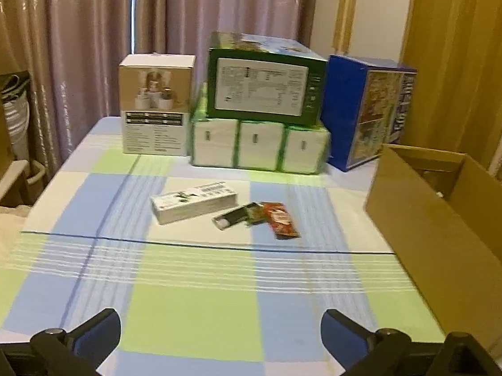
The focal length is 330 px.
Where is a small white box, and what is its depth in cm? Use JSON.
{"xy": [179, 205], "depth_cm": 47.7}
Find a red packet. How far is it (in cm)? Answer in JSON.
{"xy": [278, 217], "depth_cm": 48.4}
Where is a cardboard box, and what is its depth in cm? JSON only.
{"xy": [454, 241], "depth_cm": 33.0}
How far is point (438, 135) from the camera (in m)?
0.814
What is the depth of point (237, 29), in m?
1.307
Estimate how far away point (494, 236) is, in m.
0.442
